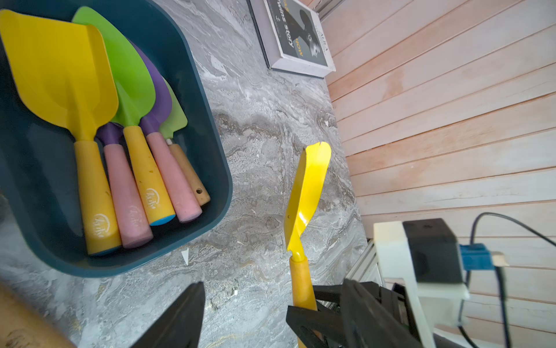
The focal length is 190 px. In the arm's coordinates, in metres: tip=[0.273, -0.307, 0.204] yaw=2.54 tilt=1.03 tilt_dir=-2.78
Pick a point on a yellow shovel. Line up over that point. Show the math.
Yellow shovel: at (311, 167)
Spot straight below the gripper: (160, 263)
Error right in the picture ≈ 0.040 m
Error up in the picture ≈ 0.070 m
Picture right, in the arm's axes = (cos(yaw), sin(yaw)) = (cos(2.54), sin(2.54)) = (-0.824, 0.566)
Picture up, in the arm's axes = (-sin(yaw), cos(yaw)) = (-0.566, -0.824)
Move = error right · picture right + error up · picture up = 0.040 · (-0.824, 0.566) + 0.070 · (-0.566, -0.824) = (-0.073, -0.035) m
New position = tip + move = (0.273, -0.307) + (-0.073, -0.035) = (0.200, -0.342) m
Distance to move = √((-0.073)² + (-0.035)²) = 0.081 m
Lined up before the move (within 0.02 m)? 0.081 ≥ 0.02, so no
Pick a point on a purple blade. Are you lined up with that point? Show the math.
Purple blade: at (109, 133)
Spot straight below the gripper: (160, 263)
Error right in the picture ≈ -0.073 m
Error up in the picture ≈ 0.126 m
Picture right, in the arm's axes = (cos(yaw), sin(yaw)) = (cos(2.54), sin(2.54)) = (-0.824, 0.566)
Picture up, in the arm's axes = (-sin(yaw), cos(yaw)) = (-0.566, -0.824)
Move = error right · picture right + error up · picture up = -0.073 · (-0.824, 0.566) + 0.126 · (-0.566, -0.824) = (-0.011, -0.145) m
New position = tip + move = (0.273, -0.307) + (-0.011, -0.145) = (0.262, -0.452) m
Distance to move = √((-0.011)² + (-0.145)²) = 0.145 m
Lined up (within 0.02 m)? 0.145 ≥ 0.02, so no
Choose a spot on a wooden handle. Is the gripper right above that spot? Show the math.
Wooden handle: at (201, 195)
Spot straight below the gripper: (160, 263)
Error right in the picture ≈ 0.022 m
Error up in the picture ≈ 0.074 m
Picture right, in the arm's axes = (cos(yaw), sin(yaw)) = (cos(2.54), sin(2.54)) = (-0.824, 0.566)
Picture up, in the arm's axes = (-sin(yaw), cos(yaw)) = (-0.566, -0.824)
Move = error right · picture right + error up · picture up = 0.022 · (-0.824, 0.566) + 0.074 · (-0.566, -0.824) = (-0.060, -0.049) m
New position = tip + move = (0.273, -0.307) + (-0.060, -0.049) = (0.213, -0.356) m
Distance to move = √((-0.060)² + (-0.049)²) = 0.077 m
Lined up (within 0.02 m)? 0.077 ≥ 0.02, so no
